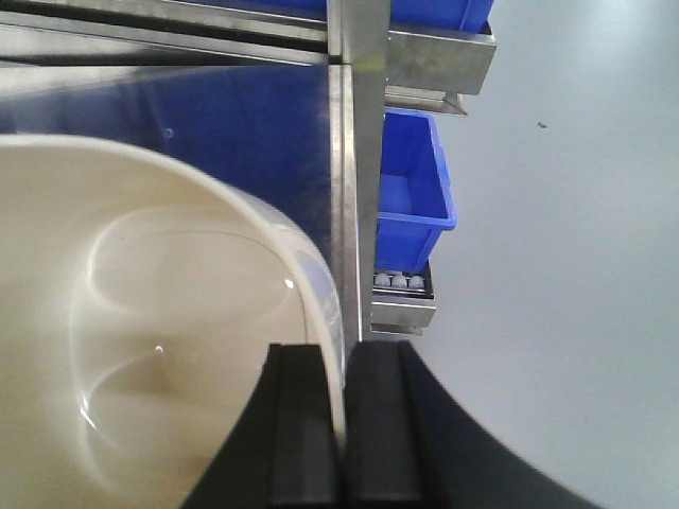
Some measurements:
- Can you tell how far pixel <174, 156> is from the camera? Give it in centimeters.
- 45.9 cm.
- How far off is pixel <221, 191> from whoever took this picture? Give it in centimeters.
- 12.4 cm.
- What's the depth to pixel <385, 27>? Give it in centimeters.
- 52.6 cm.
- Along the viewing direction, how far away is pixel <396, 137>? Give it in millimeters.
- 1280 mm.
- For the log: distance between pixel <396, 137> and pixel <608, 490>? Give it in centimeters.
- 87.8 cm.
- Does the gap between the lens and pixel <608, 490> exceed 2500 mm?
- Nope.
